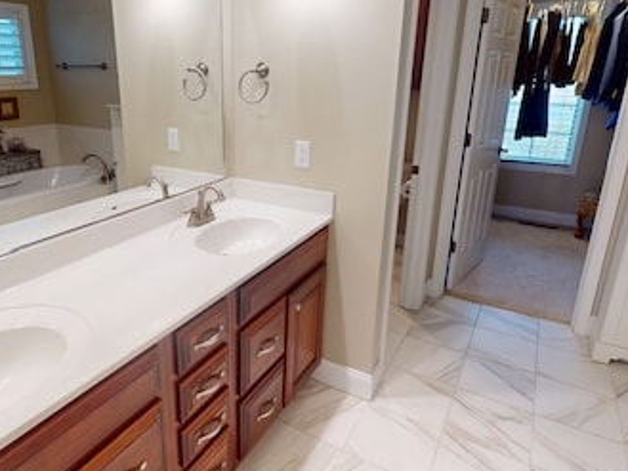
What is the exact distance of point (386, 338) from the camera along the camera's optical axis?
247 cm

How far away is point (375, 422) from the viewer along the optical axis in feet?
6.79

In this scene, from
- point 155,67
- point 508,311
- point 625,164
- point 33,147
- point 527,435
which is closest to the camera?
point 33,147

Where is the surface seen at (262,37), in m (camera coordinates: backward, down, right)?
(-1.84, -0.85, -0.23)

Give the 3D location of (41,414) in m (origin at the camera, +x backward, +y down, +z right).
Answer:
(-0.78, 0.32, -0.50)

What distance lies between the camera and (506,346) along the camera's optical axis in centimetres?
270

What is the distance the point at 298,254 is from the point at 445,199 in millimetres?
1414

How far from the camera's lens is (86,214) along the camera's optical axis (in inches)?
57.9

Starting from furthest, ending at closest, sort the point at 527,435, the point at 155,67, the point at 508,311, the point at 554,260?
1. the point at 554,260
2. the point at 508,311
3. the point at 527,435
4. the point at 155,67

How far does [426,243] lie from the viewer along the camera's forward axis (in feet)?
9.43

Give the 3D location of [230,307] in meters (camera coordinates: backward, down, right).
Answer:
(-1.37, 0.22, -0.27)

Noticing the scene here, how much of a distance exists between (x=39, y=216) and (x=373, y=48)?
1319 mm

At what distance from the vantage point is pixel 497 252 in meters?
3.96

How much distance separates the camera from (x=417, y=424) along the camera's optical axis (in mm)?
2081

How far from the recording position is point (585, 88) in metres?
3.77

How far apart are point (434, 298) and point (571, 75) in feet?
7.67

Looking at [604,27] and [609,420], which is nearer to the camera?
[609,420]

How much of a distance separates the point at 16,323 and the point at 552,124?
4.76 metres

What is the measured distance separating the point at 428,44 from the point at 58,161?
77.0 inches

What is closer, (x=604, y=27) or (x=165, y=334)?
(x=165, y=334)

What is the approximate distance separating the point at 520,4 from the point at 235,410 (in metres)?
2.96

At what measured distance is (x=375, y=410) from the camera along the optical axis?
7.01 feet
